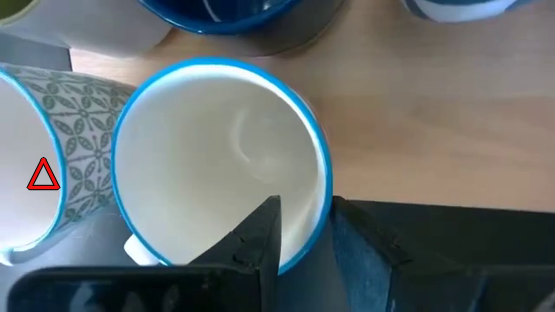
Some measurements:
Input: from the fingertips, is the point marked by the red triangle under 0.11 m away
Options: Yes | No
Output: No
